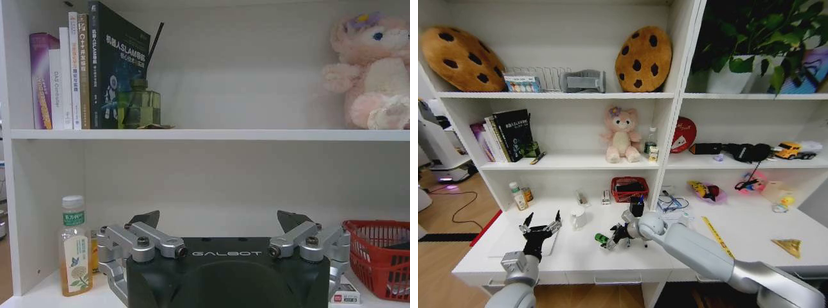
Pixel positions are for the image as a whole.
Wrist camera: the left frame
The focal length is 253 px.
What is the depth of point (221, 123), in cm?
68.0
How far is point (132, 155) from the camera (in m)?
0.718
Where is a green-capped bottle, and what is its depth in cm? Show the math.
Position in the image: (75, 254)
Opposite edges: (72, 195), (77, 294)
Size in pixels = √((77 - 72)² + (294 - 195)²) = 99 px
Actual size ≈ 20.9 cm
Distance from the camera = focal length × actual size / size in pixels = 253 × 20.9 / 99 = 53.4 cm
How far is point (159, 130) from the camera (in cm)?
45.6
